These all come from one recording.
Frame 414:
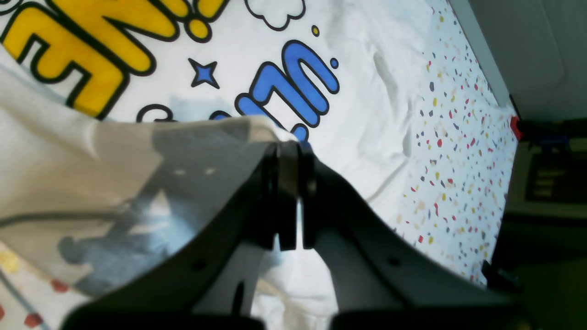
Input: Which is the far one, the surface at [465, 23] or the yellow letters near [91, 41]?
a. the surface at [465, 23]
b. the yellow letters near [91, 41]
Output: a
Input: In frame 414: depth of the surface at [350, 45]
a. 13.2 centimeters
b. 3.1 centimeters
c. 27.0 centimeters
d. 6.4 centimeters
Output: c
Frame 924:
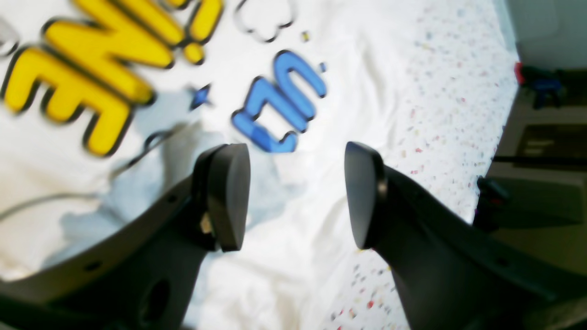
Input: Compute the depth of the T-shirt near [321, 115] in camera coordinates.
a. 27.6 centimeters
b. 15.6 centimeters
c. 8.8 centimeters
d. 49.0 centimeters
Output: a
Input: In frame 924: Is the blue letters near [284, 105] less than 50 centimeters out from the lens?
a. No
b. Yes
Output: b
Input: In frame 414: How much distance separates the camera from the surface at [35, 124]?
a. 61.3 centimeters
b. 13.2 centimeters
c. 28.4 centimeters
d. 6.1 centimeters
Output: b
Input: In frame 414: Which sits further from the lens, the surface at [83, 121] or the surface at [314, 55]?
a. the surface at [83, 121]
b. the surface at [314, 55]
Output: b
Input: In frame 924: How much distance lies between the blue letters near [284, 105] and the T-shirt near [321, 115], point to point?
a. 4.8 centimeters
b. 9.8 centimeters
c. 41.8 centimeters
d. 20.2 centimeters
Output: a
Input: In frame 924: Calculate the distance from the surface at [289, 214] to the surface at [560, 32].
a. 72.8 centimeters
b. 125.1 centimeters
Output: a
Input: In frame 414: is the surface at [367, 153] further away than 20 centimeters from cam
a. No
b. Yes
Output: b
